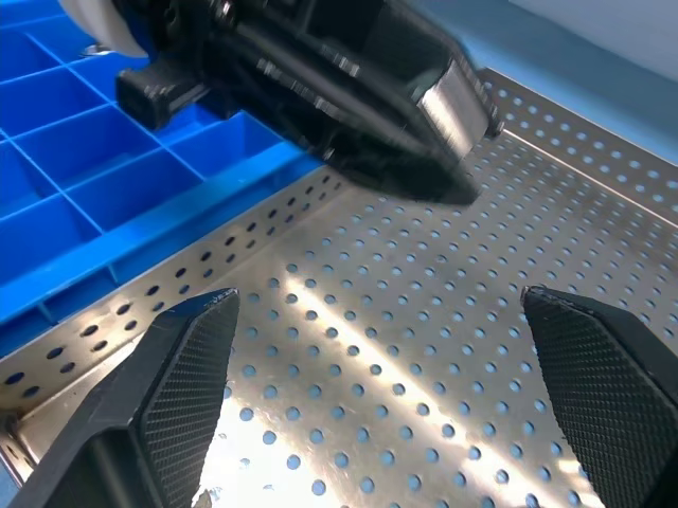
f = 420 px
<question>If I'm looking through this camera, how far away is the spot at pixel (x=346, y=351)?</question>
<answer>~23.3cm.</answer>
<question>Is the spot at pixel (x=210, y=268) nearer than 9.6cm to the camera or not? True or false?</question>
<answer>False.</answer>
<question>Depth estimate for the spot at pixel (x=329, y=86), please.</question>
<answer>~9.3cm.</answer>
